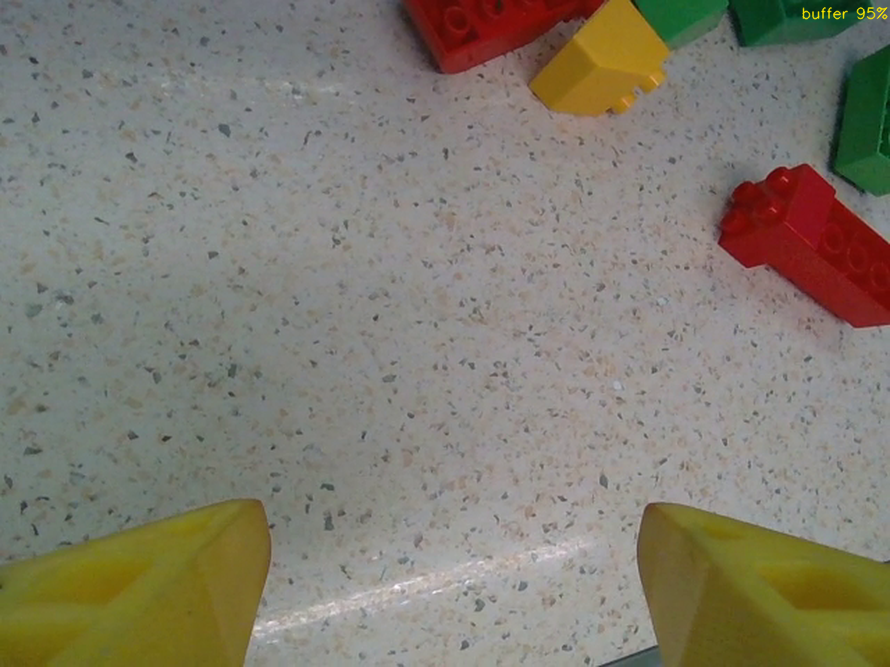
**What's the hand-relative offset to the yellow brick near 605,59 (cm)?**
5.1 to the right, 7.3 up and 13.9 forward

